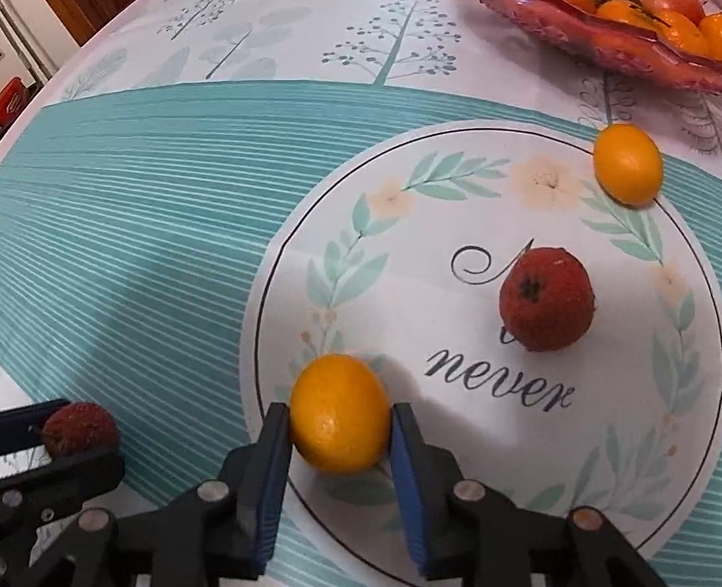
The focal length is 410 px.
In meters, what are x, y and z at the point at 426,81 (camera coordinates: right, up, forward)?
(0.037, 0.117, 0.198)

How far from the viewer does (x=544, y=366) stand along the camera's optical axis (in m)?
0.128

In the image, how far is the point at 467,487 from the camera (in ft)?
0.263

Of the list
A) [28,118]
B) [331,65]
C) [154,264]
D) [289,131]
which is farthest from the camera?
[28,118]

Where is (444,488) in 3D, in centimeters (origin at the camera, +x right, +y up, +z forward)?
(2.0, -4.5, 8.3)

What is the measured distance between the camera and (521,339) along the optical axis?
4.77 inches

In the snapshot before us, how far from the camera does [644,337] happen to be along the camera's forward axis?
125 millimetres

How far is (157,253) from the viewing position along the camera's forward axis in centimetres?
18.0

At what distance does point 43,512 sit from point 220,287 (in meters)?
0.115

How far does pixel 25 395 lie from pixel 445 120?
0.884 feet

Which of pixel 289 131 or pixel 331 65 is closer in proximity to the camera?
pixel 289 131

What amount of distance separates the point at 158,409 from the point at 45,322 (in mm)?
108

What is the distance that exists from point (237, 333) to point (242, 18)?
0.951 ft

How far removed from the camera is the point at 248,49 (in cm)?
24.9

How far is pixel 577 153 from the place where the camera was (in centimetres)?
16.3

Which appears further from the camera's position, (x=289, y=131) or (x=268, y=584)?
(x=289, y=131)

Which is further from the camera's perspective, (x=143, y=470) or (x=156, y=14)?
(x=156, y=14)

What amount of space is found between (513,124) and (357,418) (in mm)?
156

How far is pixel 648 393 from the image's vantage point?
0.382 ft

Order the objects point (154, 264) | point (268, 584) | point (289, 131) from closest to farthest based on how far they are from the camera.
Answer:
point (268, 584), point (154, 264), point (289, 131)

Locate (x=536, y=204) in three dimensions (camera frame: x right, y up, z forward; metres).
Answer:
(0.074, 0.038, 0.155)

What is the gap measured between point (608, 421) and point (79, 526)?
0.512 feet

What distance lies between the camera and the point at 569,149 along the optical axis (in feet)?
0.542
